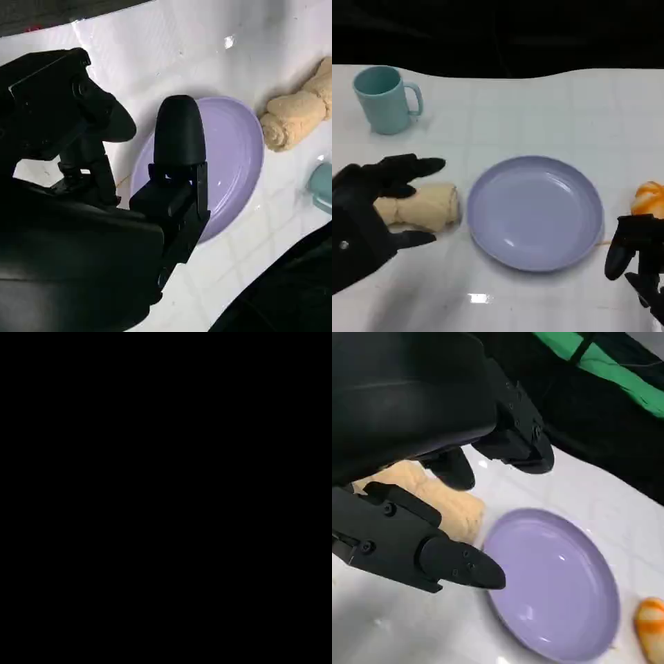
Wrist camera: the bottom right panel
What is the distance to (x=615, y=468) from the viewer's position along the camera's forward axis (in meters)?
0.89

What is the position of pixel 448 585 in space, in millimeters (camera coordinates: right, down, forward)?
(-54, 96, 297)

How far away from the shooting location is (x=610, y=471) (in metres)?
0.90

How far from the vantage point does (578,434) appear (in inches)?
34.37

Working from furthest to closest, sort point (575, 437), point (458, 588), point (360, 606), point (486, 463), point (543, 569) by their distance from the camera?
point (575, 437)
point (486, 463)
point (543, 569)
point (458, 588)
point (360, 606)

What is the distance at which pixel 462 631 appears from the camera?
273 mm

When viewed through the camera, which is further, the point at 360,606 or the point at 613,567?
the point at 613,567

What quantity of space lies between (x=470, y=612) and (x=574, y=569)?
0.560 ft

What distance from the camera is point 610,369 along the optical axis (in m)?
0.82

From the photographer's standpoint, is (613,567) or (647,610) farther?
(613,567)

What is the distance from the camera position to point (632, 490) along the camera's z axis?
24.73 inches

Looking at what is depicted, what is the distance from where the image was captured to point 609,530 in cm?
48.9

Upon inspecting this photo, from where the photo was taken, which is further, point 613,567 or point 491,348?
point 491,348

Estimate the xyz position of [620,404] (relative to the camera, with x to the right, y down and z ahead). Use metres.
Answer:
(0.359, -0.275, 0.788)

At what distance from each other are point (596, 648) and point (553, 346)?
749 mm

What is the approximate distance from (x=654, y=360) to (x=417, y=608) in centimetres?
131.3

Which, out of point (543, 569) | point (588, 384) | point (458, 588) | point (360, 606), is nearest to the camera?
point (360, 606)

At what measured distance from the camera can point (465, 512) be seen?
30.4 cm

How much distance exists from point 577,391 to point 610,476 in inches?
12.60

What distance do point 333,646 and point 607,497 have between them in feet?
1.67

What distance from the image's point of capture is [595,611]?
35.3 centimetres

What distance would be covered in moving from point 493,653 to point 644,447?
0.78m

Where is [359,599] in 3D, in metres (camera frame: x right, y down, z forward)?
(-0.129, 0.094, 0.252)
